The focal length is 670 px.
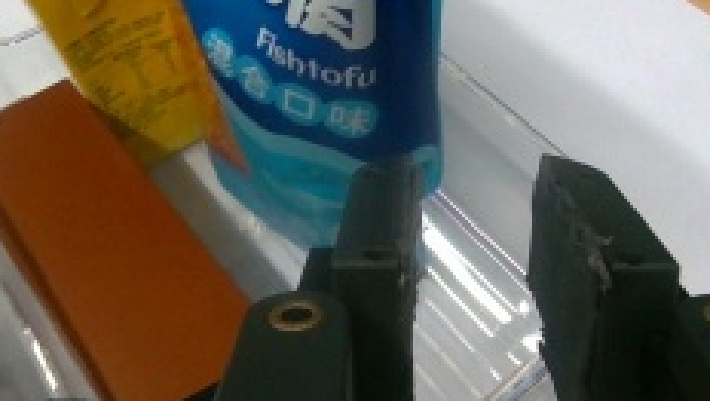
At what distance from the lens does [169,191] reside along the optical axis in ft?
0.988

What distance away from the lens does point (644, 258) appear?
73mm

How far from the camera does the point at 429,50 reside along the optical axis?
16.7cm

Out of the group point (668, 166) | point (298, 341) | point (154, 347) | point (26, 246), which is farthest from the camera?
point (668, 166)

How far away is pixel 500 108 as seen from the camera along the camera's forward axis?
0.315 m

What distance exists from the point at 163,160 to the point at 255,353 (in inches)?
10.01

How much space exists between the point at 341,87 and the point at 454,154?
0.140 metres

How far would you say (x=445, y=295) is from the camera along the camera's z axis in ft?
0.880

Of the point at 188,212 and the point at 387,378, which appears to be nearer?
the point at 387,378

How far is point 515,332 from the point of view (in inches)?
10.14

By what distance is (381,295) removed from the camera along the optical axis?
0.076m

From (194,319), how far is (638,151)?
21.1 centimetres

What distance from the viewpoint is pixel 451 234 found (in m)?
0.283

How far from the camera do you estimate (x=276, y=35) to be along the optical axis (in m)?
0.174

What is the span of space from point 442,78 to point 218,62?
0.509ft

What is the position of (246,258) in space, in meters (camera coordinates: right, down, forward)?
(-0.044, 0.024, 0.281)

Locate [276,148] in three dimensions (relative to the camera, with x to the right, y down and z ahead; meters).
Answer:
(-0.024, -0.016, 0.211)

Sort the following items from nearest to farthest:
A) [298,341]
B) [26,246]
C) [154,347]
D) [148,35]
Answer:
[298,341]
[154,347]
[26,246]
[148,35]

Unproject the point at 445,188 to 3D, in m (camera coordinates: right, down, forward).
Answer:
(0.041, -0.006, 0.296)

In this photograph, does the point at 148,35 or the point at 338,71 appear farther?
the point at 148,35

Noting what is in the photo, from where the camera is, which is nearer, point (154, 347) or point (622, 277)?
point (622, 277)

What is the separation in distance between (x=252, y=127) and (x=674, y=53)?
9.26 inches

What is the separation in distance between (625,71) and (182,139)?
0.715 feet
